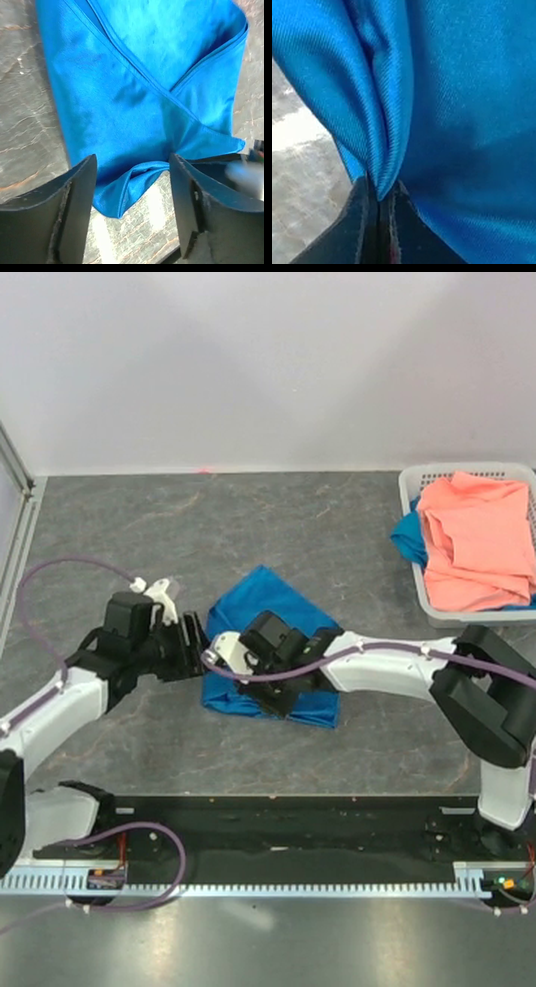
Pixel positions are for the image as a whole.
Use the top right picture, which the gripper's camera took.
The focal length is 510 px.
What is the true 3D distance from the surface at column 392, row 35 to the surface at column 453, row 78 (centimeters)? Approximately 2.1 cm.
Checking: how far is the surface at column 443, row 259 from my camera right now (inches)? About 3.5 in.
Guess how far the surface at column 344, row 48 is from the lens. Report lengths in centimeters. The camera is 12.9 cm from the surface at column 344, row 48.
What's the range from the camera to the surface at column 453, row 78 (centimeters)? The camera is 14.0 cm from the surface at column 453, row 78.
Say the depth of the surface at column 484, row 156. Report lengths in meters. 0.148 m from the camera.
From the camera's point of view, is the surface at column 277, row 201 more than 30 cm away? no
